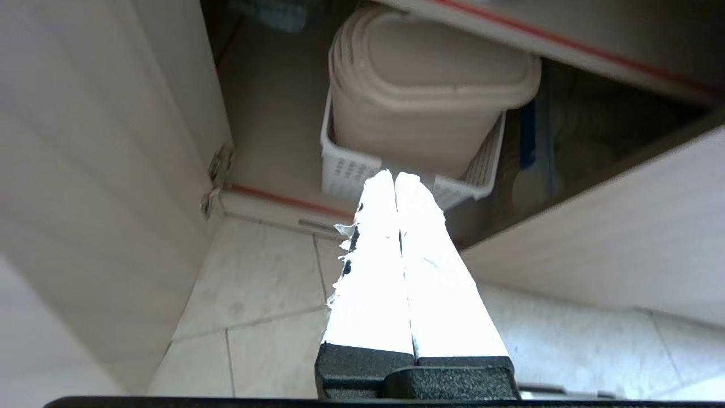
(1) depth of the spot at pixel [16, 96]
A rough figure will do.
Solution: 20 cm
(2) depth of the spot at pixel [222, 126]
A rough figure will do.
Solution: 52 cm
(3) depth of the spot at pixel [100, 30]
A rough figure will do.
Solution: 24 cm
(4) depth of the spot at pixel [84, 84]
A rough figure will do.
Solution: 24 cm
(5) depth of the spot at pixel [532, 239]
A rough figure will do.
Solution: 47 cm
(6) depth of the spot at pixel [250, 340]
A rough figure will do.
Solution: 66 cm
